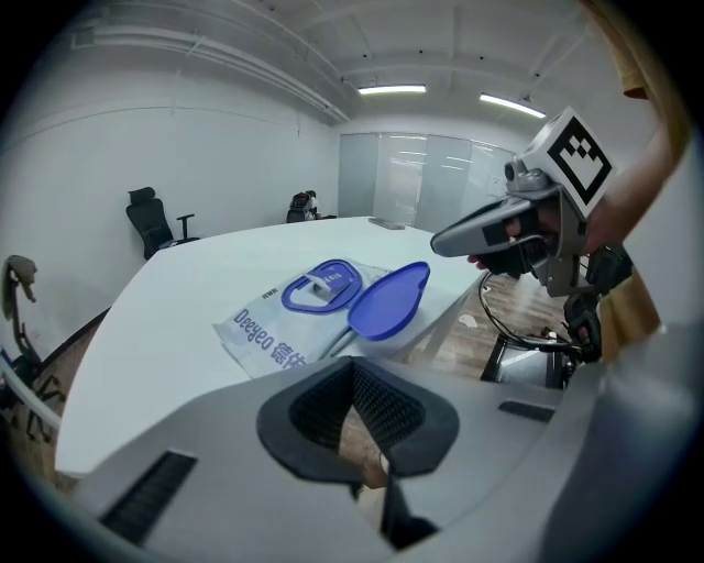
As for the spot at pixel 265,199 and the pack near 287,320, the farther away is the spot at pixel 265,199.
The camera sees the spot at pixel 361,147 at a depth of 3.56 metres.
Relative to the camera, the spot at pixel 415,161 sits at a depth of 3.26 metres.
Of the pair the spot at pixel 316,157 and the spot at pixel 437,250, the one farther out is the spot at pixel 316,157.
